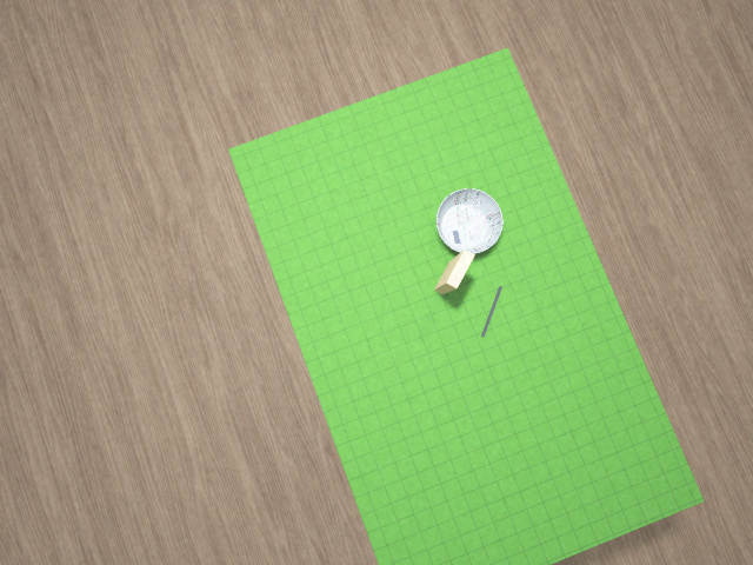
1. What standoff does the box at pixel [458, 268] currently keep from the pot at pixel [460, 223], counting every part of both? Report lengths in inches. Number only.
0.8
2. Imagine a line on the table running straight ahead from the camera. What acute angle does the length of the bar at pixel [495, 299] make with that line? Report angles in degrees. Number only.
19
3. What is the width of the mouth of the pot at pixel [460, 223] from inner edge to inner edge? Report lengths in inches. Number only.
6.6
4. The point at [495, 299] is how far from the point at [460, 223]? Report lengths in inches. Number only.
8.9
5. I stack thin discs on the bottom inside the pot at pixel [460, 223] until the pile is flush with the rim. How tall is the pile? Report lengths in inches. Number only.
2.5
